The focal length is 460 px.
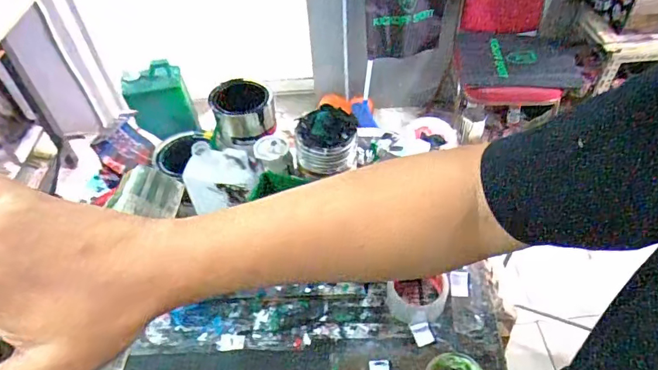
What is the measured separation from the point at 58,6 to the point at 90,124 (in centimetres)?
52.7

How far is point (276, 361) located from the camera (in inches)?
26.07

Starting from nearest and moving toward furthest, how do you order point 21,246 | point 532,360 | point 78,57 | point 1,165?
point 21,246, point 532,360, point 1,165, point 78,57

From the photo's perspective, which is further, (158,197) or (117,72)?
(117,72)

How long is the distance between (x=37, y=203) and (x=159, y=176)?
9.5 centimetres

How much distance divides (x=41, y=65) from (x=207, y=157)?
1.757 metres

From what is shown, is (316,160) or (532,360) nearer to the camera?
(316,160)

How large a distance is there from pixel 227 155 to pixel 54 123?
6.115 ft

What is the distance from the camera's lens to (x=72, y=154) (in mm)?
2230

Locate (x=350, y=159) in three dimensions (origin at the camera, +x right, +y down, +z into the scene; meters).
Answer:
(0.039, -0.043, 0.792)

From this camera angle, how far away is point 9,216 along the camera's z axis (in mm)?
255

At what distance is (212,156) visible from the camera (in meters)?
0.624

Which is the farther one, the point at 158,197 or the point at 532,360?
the point at 532,360

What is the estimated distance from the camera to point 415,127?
3.132 feet

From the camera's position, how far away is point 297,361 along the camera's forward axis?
659 millimetres

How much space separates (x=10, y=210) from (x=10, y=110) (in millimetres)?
2232

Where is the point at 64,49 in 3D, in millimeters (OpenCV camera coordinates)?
(-1078, -552, 2027)

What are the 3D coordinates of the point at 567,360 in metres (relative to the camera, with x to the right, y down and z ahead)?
(0.809, 0.597, 1.473)

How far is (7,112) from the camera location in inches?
83.96

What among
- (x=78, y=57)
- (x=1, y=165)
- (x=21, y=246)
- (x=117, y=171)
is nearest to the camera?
(x=21, y=246)

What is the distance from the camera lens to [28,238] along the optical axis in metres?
0.248

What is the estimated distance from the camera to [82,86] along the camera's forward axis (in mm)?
2159

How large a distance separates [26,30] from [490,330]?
202.6 centimetres
